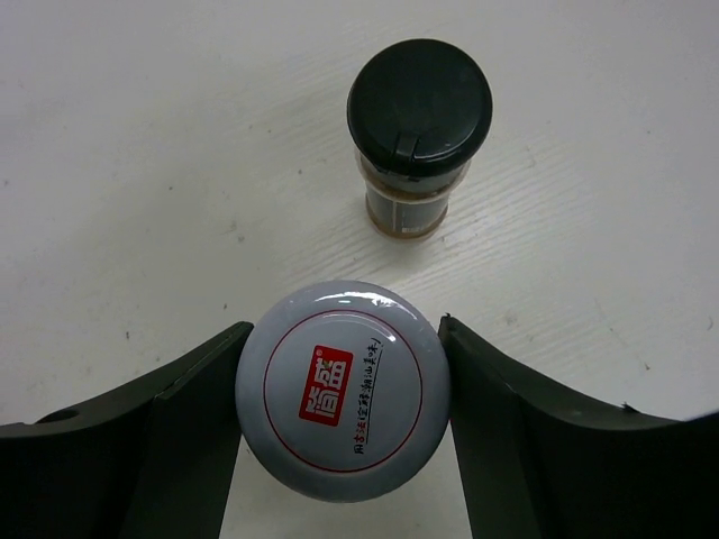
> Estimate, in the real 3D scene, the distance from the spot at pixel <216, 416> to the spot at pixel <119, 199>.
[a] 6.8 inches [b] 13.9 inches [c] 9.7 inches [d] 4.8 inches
a
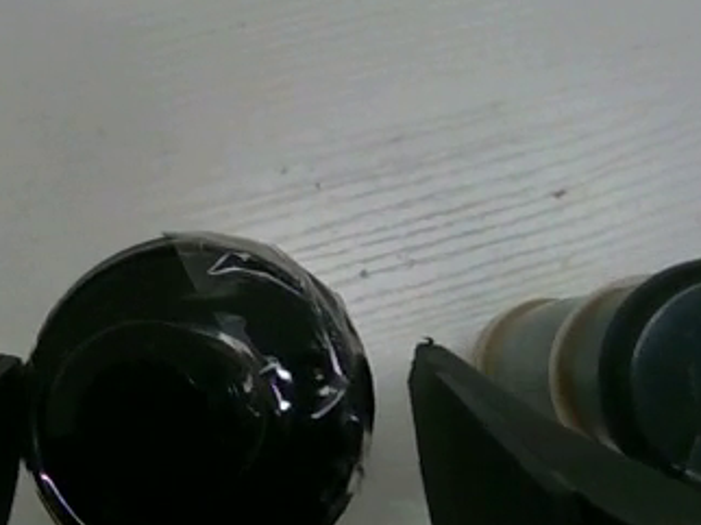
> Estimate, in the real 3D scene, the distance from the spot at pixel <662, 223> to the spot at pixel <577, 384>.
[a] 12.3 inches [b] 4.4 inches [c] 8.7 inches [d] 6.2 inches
b
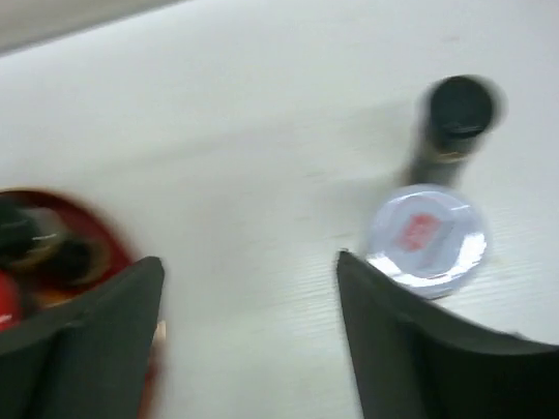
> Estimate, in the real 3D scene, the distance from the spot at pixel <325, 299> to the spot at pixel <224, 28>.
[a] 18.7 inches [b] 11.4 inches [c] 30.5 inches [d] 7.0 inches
b
